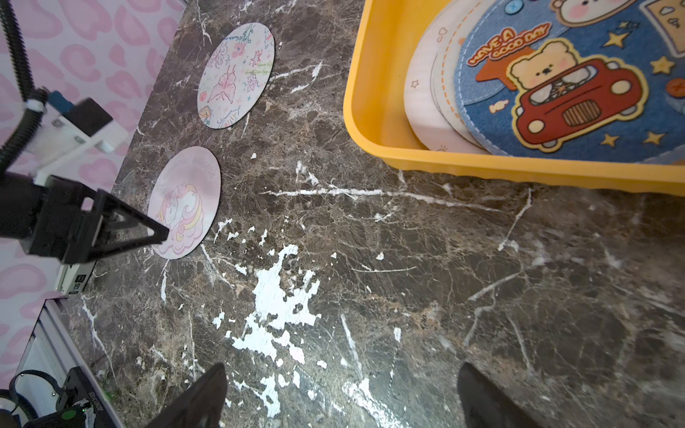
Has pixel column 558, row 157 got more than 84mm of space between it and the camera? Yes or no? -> yes
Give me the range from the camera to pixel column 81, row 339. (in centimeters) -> about 44.6cm
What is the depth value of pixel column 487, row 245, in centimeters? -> about 20.8cm
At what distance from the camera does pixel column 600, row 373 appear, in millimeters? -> about 166mm
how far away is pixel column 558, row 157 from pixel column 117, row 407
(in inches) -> about 24.6in
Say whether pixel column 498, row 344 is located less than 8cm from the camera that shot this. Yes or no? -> no
